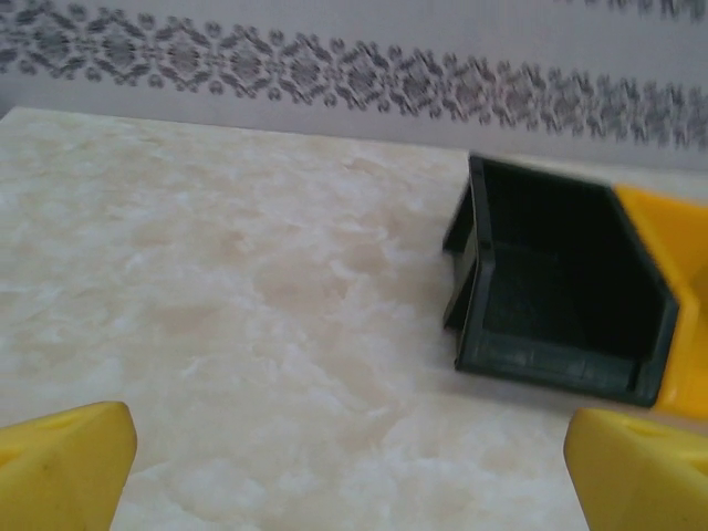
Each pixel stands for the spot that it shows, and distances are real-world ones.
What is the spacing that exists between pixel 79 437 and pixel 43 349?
9.18 inches

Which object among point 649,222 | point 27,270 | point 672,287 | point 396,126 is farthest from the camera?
point 396,126

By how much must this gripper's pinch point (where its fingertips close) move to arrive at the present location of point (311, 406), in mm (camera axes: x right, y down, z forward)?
(-22, 49, 169)

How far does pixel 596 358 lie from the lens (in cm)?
25.7

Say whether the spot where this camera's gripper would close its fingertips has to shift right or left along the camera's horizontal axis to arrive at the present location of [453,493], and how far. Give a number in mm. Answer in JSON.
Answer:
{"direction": "right", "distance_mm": 58}

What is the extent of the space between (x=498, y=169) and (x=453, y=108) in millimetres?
169

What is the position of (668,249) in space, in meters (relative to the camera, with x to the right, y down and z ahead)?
(0.266, -0.016, 0.355)

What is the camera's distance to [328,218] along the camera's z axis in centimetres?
39.3

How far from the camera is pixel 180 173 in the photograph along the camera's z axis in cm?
40.9

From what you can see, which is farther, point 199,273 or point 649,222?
point 649,222

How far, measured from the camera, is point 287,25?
0.415 m

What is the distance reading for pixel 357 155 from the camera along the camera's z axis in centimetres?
47.9

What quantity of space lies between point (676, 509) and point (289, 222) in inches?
13.42

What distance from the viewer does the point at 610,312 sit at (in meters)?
0.307

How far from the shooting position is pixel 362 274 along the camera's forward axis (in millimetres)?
349

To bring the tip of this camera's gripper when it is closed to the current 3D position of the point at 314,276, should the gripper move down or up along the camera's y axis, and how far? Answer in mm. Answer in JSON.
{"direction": "up", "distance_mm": 29}

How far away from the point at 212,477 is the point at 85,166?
1.029ft

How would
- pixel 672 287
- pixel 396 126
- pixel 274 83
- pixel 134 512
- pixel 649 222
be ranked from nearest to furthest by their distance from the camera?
pixel 134 512, pixel 672 287, pixel 649 222, pixel 274 83, pixel 396 126

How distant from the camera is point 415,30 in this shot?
427 millimetres

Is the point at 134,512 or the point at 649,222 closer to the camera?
the point at 134,512

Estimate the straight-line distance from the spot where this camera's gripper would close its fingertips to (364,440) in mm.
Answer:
172

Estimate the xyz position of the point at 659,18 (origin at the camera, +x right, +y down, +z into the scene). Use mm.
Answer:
(316, -253, 435)

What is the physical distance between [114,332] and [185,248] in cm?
8.7

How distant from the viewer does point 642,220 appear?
0.320 metres

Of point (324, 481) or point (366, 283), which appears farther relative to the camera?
point (366, 283)

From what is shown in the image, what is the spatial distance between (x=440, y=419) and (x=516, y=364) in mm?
57

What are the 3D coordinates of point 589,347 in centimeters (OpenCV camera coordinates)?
(18.0, 5.9, 32.1)
